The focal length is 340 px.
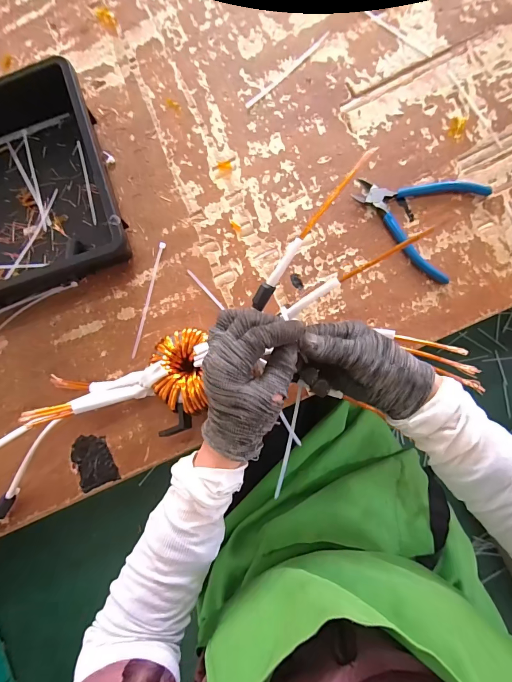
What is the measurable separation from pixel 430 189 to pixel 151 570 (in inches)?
19.44

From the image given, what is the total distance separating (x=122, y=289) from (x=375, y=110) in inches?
15.10

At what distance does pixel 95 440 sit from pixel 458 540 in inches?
19.27

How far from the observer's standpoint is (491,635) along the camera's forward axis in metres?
0.24

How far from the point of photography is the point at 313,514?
41.7cm

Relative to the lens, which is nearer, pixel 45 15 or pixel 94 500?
pixel 45 15

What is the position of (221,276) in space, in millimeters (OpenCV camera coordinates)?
(-43, -80, 412)

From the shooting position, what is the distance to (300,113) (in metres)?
0.42

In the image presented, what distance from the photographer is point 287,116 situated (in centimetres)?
42.0

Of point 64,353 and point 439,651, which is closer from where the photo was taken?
point 439,651

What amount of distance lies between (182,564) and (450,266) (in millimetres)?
417

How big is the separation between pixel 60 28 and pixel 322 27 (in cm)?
35.4

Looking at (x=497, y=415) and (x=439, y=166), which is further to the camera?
(x=497, y=415)

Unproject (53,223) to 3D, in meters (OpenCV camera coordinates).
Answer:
(-0.259, -0.151, 0.429)

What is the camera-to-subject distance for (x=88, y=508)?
4.331ft

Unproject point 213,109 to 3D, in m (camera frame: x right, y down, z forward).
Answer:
(-0.054, -0.297, 0.430)

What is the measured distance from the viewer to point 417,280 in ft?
1.28

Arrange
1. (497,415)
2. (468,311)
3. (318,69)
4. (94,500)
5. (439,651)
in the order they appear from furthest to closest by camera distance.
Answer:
(94,500) > (497,415) > (318,69) > (468,311) > (439,651)

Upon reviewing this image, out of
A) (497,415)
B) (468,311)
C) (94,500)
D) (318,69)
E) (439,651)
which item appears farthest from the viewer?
(94,500)

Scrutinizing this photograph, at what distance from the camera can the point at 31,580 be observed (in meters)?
1.18

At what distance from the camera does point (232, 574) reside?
41.3 centimetres

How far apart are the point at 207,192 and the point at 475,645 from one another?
1.595ft

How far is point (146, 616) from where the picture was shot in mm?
286
